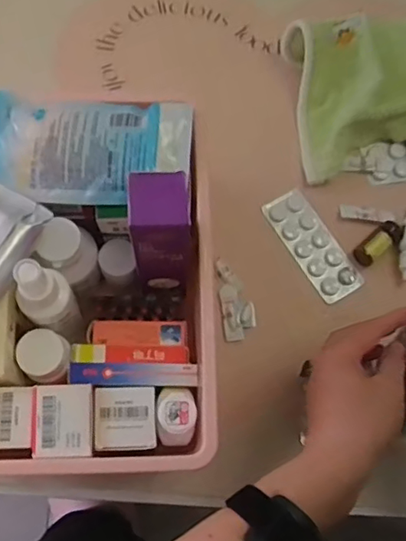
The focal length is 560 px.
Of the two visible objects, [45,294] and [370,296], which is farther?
[370,296]

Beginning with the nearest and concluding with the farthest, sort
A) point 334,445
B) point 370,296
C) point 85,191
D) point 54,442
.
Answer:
point 334,445, point 54,442, point 85,191, point 370,296

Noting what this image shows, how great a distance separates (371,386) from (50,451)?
231mm

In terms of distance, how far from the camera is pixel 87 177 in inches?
17.78

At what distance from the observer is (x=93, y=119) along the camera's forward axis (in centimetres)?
46.3

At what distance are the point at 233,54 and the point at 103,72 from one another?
0.470ft

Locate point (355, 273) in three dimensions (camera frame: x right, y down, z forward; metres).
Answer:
(0.147, 0.004, 0.551)

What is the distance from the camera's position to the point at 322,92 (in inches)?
24.26

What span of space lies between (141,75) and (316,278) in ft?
0.949

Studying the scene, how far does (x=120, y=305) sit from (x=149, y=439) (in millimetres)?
126

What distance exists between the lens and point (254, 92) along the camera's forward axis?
0.626m

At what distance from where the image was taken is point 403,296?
54.7cm

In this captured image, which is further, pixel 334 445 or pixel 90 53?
pixel 90 53

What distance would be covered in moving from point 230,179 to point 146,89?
13.9 centimetres

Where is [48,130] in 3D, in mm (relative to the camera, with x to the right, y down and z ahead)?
(-125, -113, 461)

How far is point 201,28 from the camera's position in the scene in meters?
0.649

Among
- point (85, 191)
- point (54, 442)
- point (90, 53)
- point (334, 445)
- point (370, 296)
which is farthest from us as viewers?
point (90, 53)

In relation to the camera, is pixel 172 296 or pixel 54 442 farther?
pixel 172 296

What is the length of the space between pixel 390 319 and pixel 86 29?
455 millimetres

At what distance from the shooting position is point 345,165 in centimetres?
58.9

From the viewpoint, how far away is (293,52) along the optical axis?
0.620 m

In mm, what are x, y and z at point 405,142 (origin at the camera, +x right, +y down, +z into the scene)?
(210, -132, 602)

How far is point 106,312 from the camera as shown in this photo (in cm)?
48.2
